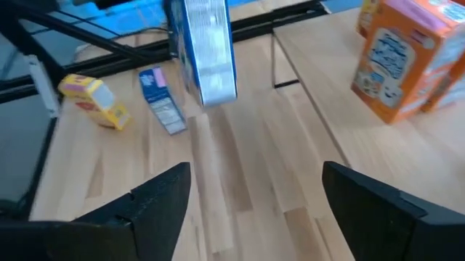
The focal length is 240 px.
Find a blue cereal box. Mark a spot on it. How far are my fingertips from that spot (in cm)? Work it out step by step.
Where the fingertips would meet: pixel (259, 170), depth ≈ 10.9 cm
Blue cereal box: pixel (155, 88), depth ≈ 40.8 cm
Ahead = object depth − fingertip depth = 40.8 − 10.9 = 29.9 cm
Right of the fingertips ≈ -15.1 cm
Down from the fingertips ≈ -9.3 cm
Straight-line distance = √(ahead² + right² + down²) = √(29.9² + (-15.1)² + (-9.3)²) = 34.8 cm
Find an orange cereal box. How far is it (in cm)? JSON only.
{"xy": [449, 93], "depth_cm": 25.2}
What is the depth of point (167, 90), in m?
0.410
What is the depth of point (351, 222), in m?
0.084
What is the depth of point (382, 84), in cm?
25.8
